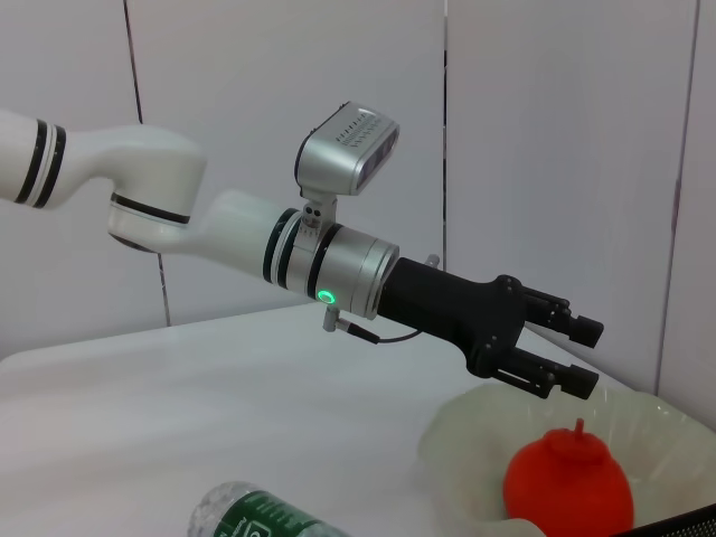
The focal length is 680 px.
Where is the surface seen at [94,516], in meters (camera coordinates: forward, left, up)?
(0.516, 0.204, -0.185)

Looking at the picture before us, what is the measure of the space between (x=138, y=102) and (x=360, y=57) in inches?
11.06

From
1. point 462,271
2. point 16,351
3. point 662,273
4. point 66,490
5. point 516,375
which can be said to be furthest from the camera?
point 462,271

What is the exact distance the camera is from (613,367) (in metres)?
0.71

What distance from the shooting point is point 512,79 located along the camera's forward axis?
79.4 centimetres

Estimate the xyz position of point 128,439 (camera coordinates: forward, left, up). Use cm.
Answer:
(62.0, 21.5, -15.3)

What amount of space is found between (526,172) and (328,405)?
1.179ft

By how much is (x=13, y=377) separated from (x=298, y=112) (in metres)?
0.45

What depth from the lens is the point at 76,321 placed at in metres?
0.85

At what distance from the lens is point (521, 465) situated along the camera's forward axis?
47.5cm

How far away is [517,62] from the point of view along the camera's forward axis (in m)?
0.78

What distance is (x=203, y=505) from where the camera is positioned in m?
0.44

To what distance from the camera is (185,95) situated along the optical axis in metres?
0.81

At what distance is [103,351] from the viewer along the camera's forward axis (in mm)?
808

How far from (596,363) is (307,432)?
32.8 cm

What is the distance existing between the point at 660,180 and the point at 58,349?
2.260 ft

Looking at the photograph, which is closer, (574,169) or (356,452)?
(356,452)

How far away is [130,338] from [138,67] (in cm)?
32.4

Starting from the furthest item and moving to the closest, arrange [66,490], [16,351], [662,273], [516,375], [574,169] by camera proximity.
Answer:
[16,351]
[574,169]
[662,273]
[66,490]
[516,375]

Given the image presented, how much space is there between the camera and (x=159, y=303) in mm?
881

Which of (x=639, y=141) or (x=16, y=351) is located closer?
(x=639, y=141)

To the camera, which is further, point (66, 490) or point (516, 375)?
point (66, 490)

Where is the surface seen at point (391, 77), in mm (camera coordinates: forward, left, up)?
(896, -34, 254)
